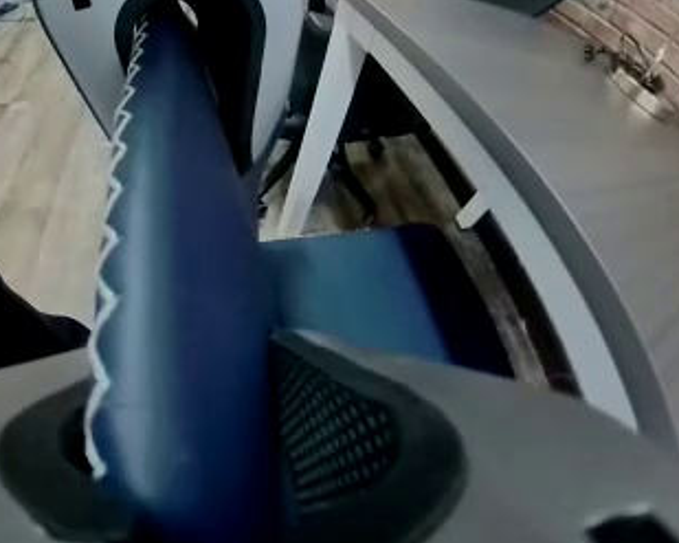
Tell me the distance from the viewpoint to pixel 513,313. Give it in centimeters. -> 113.8 centimeters
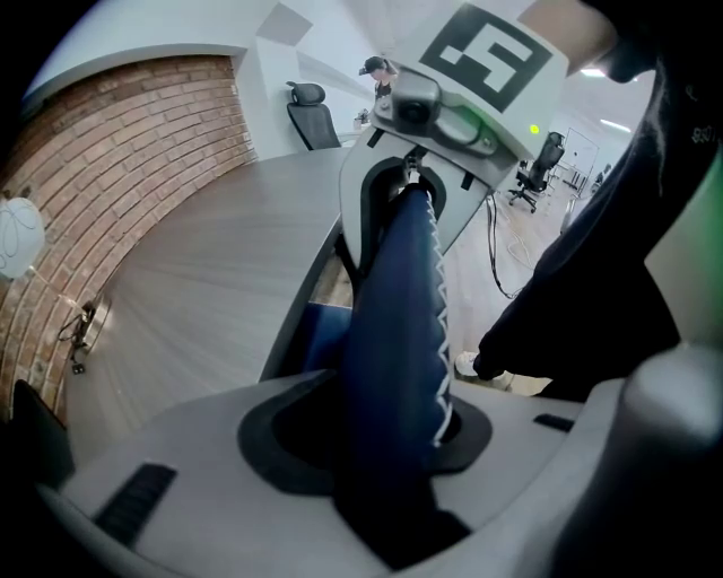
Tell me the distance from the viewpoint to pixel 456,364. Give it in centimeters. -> 75.7 centimeters
